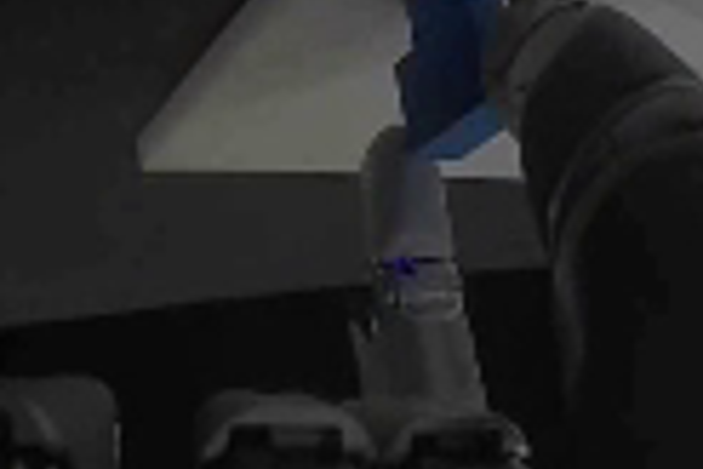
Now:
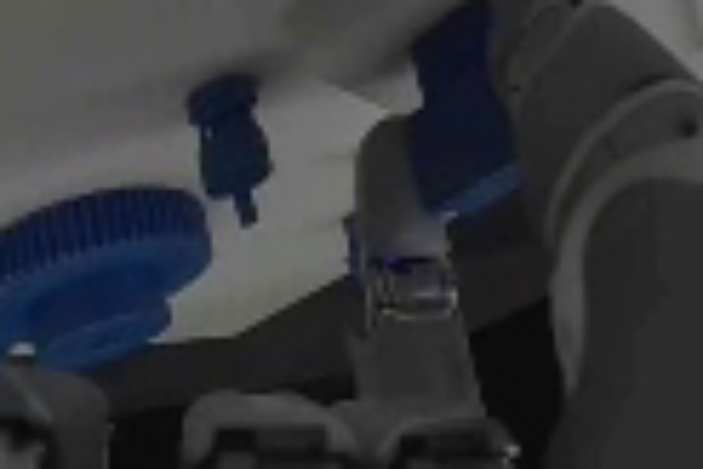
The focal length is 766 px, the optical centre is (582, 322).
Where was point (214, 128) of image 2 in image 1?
out of view
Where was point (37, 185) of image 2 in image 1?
out of view
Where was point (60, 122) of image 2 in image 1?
out of view
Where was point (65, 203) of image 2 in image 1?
out of view
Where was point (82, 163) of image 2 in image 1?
out of view
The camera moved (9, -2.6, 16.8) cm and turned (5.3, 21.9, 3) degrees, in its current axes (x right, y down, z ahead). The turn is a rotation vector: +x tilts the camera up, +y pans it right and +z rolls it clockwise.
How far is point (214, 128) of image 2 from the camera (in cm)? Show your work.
Match in image 1: out of view, so can't triangulate
Depth by eye ≈ 13.1 cm
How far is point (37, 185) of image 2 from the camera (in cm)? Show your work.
Match in image 1: out of view, so can't triangulate
Depth by eye ≈ 12.9 cm
